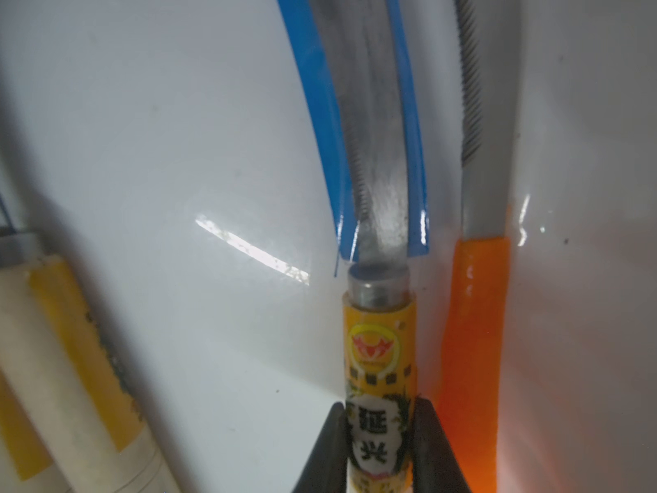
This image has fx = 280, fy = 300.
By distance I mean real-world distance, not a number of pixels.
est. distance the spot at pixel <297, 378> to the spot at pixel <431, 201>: 7.2 centimetres
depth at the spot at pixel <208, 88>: 7.2 centimetres
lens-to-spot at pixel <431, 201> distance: 6.6 centimetres
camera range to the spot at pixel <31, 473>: 9.8 centimetres
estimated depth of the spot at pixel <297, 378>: 9.8 centimetres
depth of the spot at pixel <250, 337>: 9.4 centimetres
